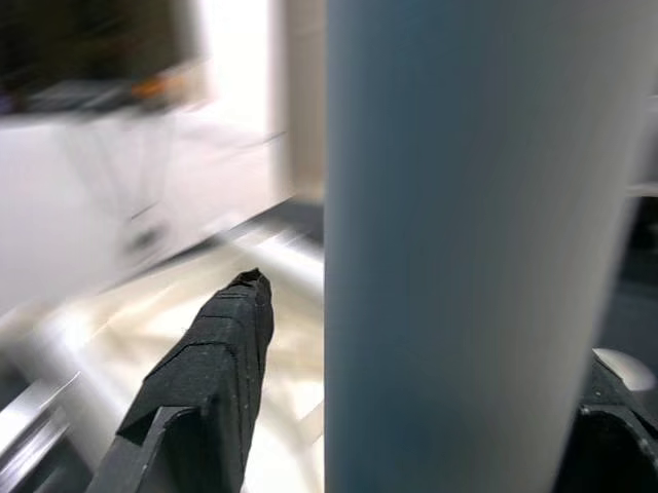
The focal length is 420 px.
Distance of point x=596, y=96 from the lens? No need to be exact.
2 inches
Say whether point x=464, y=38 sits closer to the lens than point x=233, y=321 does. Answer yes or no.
Yes
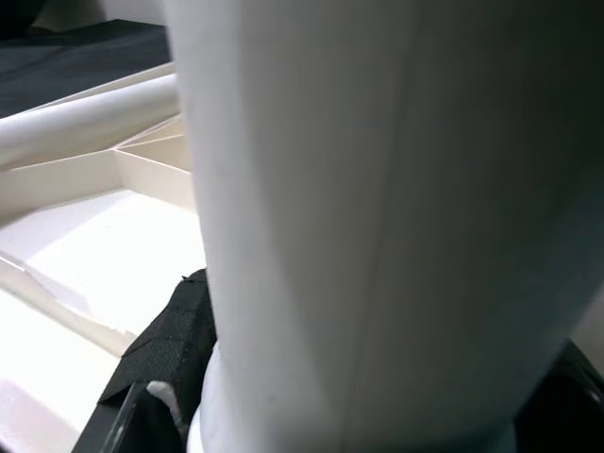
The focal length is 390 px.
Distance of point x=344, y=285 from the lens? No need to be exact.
2 inches
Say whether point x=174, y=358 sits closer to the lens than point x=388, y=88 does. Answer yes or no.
No
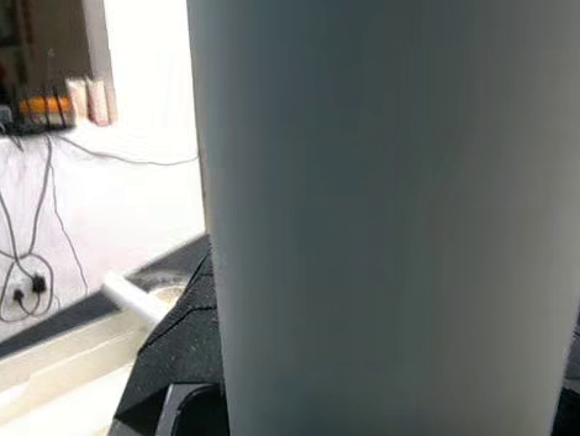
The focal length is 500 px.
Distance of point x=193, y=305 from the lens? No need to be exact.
3 inches
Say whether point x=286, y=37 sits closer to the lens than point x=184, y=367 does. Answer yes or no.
Yes
